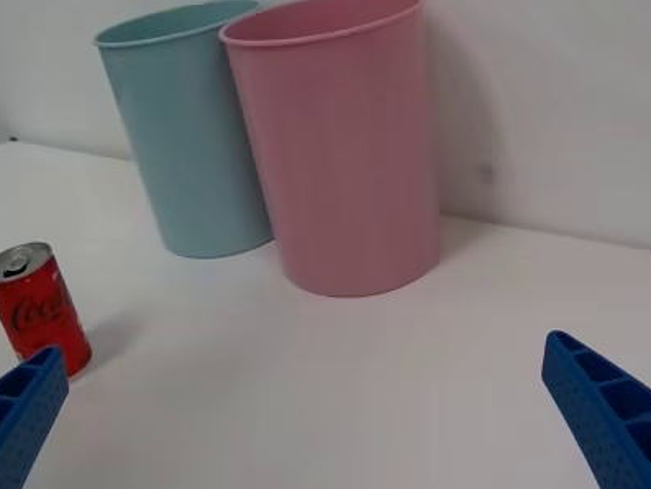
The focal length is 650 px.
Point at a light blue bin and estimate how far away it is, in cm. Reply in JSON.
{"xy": [187, 128], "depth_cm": 57.7}
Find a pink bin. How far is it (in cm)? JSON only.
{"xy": [341, 138], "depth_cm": 47.8}
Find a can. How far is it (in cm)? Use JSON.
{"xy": [35, 309], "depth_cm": 47.0}
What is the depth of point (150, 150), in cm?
60.0
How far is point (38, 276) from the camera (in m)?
0.466
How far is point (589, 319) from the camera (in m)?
0.463
